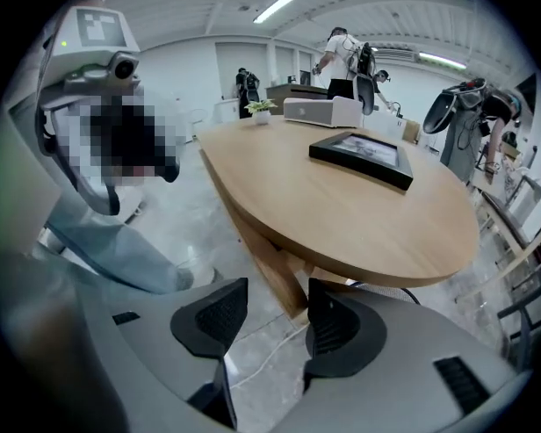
Seen from the camera, the spot at pixel (x=346, y=287) lies at a depth of sixty-nine millimetres.
When the spot at pixel (x=171, y=241) and the spot at pixel (x=385, y=214) are compared by camera distance, the farther is the spot at pixel (x=171, y=241).
The depth offset of the spot at pixel (x=195, y=181) relative to the spot at pixel (x=216, y=133) is seven hundred fifty-eight millimetres.
